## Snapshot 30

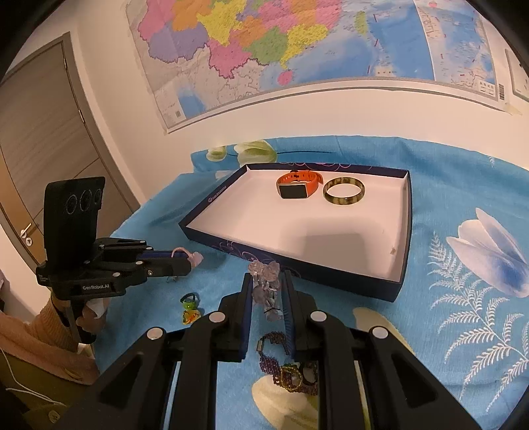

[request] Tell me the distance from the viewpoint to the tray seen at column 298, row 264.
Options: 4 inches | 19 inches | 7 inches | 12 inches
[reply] 7 inches
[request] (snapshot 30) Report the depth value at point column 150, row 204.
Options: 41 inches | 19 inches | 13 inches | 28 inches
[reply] 19 inches
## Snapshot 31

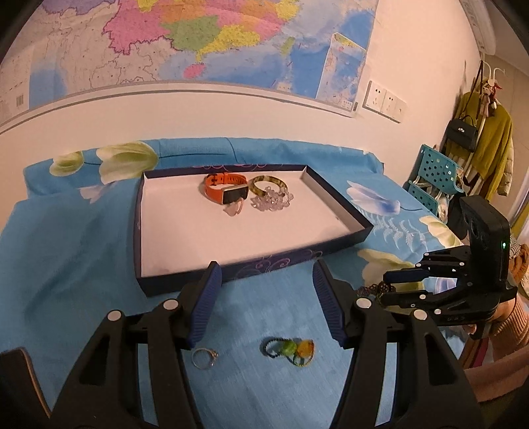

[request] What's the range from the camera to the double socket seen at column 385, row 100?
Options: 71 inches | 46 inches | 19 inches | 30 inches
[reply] 19 inches
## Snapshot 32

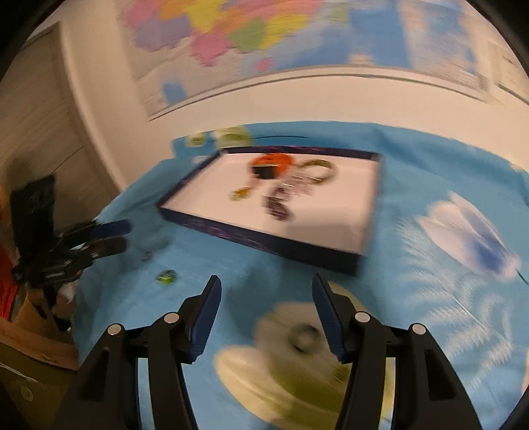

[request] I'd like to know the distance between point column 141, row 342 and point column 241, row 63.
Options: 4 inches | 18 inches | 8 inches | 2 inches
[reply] 18 inches
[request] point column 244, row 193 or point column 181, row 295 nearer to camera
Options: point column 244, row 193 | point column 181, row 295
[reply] point column 181, row 295
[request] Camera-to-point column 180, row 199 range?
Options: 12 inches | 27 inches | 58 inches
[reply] 12 inches
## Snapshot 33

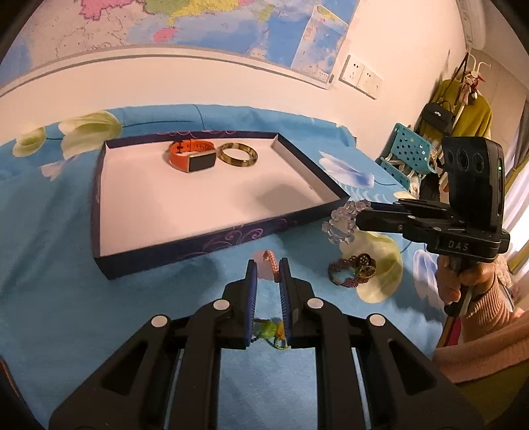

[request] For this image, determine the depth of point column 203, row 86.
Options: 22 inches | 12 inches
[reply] 12 inches
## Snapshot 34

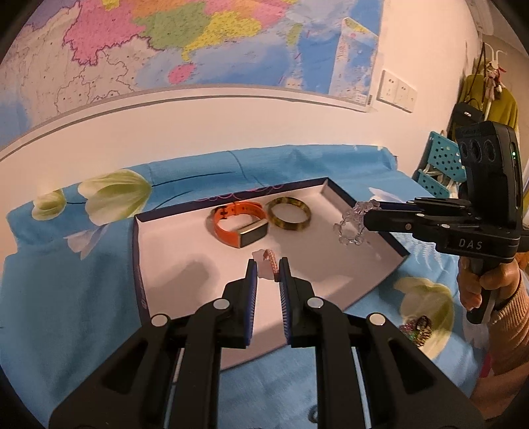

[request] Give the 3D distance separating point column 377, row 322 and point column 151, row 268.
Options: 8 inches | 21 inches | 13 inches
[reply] 8 inches
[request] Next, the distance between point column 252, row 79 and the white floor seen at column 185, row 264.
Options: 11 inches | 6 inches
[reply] 11 inches
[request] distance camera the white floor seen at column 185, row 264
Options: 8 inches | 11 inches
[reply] 8 inches
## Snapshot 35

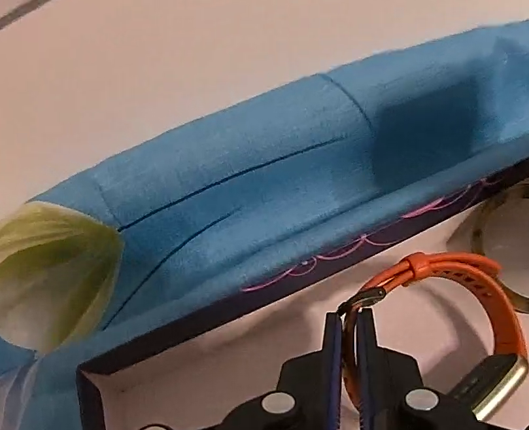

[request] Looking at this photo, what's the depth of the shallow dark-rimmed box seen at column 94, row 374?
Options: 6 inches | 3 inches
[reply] 6 inches
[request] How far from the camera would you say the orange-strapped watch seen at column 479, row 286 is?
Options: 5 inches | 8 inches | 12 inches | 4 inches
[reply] 5 inches
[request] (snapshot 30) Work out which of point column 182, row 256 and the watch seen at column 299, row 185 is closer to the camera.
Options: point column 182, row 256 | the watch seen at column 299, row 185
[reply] point column 182, row 256
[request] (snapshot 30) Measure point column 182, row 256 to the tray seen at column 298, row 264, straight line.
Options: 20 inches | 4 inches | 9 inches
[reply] 4 inches
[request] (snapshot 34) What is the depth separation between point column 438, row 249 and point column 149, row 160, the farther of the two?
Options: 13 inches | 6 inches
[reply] 6 inches
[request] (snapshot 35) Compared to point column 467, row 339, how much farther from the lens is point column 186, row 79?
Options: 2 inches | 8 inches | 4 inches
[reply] 2 inches
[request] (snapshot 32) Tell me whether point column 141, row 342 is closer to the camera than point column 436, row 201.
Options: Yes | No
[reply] Yes
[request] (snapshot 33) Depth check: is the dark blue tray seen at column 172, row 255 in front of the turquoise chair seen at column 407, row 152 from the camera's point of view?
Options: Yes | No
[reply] Yes
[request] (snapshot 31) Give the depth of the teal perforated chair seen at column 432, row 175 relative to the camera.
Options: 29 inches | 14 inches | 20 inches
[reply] 29 inches
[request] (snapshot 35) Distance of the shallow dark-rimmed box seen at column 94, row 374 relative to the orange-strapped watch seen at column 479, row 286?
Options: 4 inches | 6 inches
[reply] 6 inches
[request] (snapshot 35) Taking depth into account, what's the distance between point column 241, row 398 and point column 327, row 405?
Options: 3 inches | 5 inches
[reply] 3 inches
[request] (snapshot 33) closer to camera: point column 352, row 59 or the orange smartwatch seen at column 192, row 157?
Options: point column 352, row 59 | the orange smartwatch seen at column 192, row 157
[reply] the orange smartwatch seen at column 192, row 157
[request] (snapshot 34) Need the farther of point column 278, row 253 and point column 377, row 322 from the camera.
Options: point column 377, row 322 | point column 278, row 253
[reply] point column 278, row 253
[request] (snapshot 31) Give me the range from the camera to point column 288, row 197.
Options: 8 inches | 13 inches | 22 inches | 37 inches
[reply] 13 inches
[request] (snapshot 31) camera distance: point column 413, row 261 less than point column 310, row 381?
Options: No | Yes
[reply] No
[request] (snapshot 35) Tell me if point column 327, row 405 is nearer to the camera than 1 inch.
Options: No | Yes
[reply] No
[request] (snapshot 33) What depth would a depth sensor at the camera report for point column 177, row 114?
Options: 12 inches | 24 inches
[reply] 12 inches
